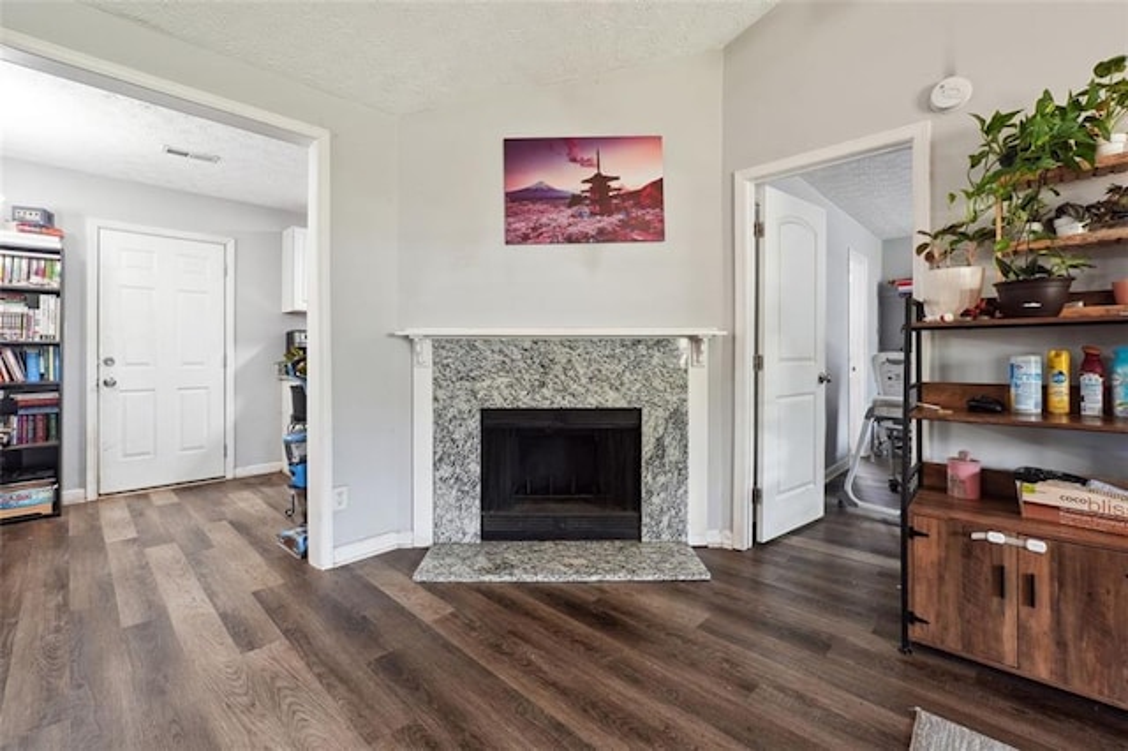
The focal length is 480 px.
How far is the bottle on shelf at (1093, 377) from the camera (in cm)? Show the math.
Opposite edges: (1091, 345), (1091, 417)
Physical span ≈ 23.4 cm
Span in pixels = 417 - 345 = 72 px
Distance = focal length · physical span / span in pixels = 480 · 23.4 / 72 = 156.0 cm
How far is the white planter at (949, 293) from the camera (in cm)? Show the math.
Opposite edges: (921, 292), (981, 292)
Physical span ≈ 21.7 cm
Span in pixels = 981 - 921 = 60 px
Distance = focal length · physical span / span in pixels = 480 · 21.7 / 60 = 173.6 cm
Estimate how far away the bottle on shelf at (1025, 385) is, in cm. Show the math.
Opposite edges: (1025, 354), (1025, 416)
Physical span ≈ 21.1 cm
Span in pixels = 416 - 354 = 62 px
Distance = focal length · physical span / span in pixels = 480 · 21.1 / 62 = 163.4 cm
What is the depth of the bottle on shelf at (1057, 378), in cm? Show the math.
Opposite edges: (1058, 348), (1058, 416)
Physical span ≈ 22.9 cm
Span in pixels = 416 - 348 = 68 px
Distance = focal length · physical span / span in pixels = 480 · 22.9 / 68 = 161.6 cm
